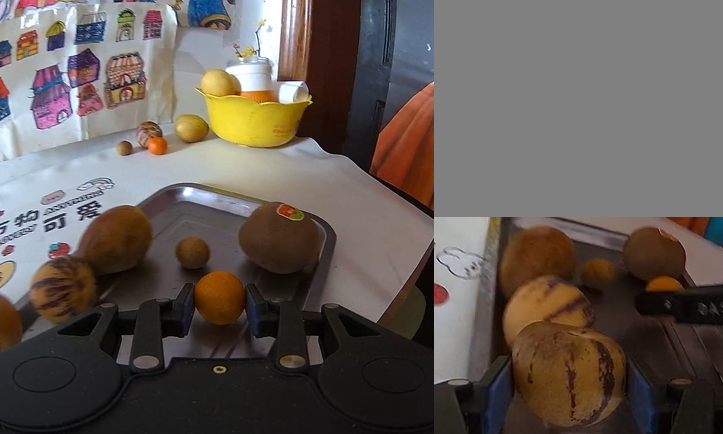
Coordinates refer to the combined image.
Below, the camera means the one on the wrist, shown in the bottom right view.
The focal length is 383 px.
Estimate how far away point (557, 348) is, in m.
0.138
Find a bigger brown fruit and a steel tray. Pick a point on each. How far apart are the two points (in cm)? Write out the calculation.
Bigger brown fruit: pixel (537, 254), depth ≈ 25.4 cm
Steel tray: pixel (483, 308), depth ≈ 23.3 cm
Gap across the image ≈ 4.7 cm
Depth gap = 25.4 - 23.3 = 2.1 cm
Total distance = √(gap across the image² + depth gap²) = √(4.7² + 2.1²) = 5.1 cm
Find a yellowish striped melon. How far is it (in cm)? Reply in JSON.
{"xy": [568, 372], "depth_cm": 13.3}
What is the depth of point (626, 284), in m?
0.352
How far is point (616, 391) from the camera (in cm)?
13.5
